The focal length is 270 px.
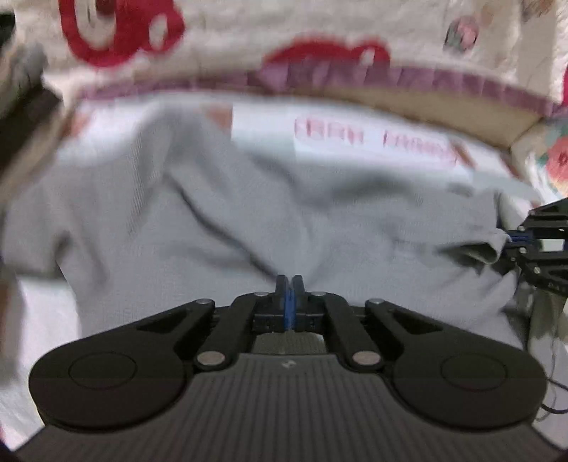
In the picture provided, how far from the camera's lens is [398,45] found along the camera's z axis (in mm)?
307

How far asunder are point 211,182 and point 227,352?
0.16 m

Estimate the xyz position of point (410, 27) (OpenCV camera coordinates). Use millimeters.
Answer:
(187, -283, 280)

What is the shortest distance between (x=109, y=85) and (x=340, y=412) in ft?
1.50

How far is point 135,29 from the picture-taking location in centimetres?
25.2

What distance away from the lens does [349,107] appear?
1.254 feet

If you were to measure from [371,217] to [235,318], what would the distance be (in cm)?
17.1

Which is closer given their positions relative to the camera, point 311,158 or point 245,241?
point 245,241

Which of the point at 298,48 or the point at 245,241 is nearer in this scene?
the point at 245,241

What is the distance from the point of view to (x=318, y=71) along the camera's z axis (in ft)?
1.13

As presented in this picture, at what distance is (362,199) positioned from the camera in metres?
0.23

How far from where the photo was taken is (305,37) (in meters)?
0.30

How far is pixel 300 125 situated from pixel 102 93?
315 millimetres

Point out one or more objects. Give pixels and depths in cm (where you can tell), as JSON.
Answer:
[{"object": "red lettering", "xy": [358, 137], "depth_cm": 33.0}, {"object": "grey garment", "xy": [212, 220]}]

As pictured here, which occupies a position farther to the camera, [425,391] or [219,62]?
[219,62]

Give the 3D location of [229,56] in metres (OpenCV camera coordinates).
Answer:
(-0.077, -0.226, 0.313)

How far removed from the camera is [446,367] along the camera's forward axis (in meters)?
0.05

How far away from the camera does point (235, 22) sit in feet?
0.90
